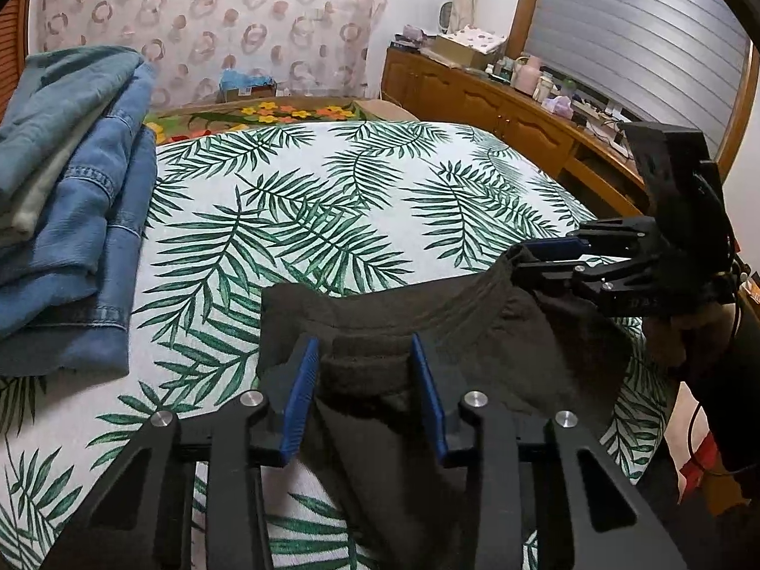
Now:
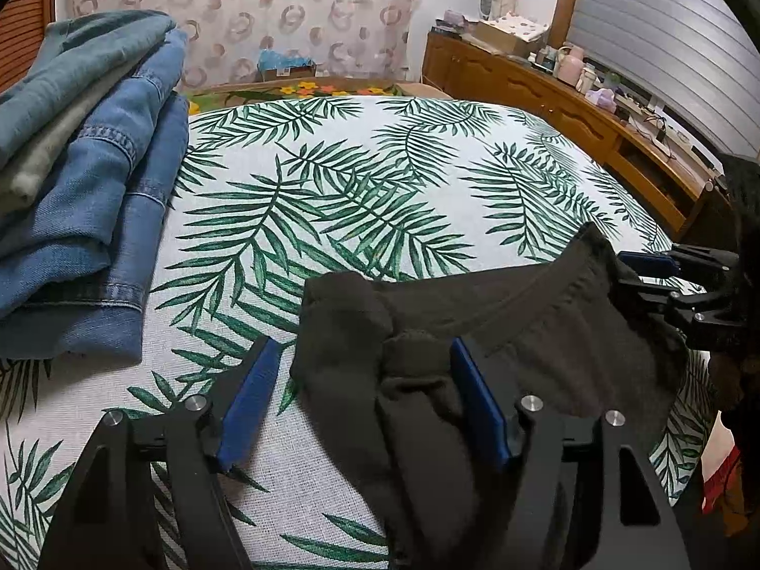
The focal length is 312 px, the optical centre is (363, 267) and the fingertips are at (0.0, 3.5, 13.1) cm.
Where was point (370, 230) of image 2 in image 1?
[319, 253]
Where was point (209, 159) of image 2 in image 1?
[176, 190]
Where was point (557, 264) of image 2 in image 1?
[490, 273]
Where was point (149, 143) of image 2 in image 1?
[124, 178]
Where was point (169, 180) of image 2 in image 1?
[142, 212]
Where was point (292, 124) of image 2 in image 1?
[250, 154]
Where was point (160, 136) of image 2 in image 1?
[133, 170]
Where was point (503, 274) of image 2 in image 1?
[440, 284]
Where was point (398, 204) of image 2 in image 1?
[344, 228]
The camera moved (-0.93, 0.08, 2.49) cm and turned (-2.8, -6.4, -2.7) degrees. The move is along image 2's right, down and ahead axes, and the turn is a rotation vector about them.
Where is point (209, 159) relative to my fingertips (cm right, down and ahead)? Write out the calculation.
Match in image 1: (176, 190)
Lens distortion: too large to triangulate
Depth ≈ 20.2 cm
Right of the camera ≈ -11.4 cm
Down from the camera ≈ -8.0 cm
From the fingertips = (right, down, depth) - fingertips = (-11.4, -8.0, 20.2) - (0.0, 3.5, 13.1) = (-11.4, -11.5, 7.1) cm
Between the fingers? no
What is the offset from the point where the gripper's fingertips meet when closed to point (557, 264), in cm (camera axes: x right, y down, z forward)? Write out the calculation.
Match in image 1: (490, 273)
Lens distortion: too large to triangulate
Depth ≈ 15.9 cm
Right of the camera ≈ 11.5 cm
Down from the camera ≈ -0.2 cm
From the fingertips = (right, down, depth) - fingertips = (11.5, -0.2, 15.9) - (0.0, 3.5, 13.1) = (11.5, -3.7, 2.8) cm
Between the fingers? no
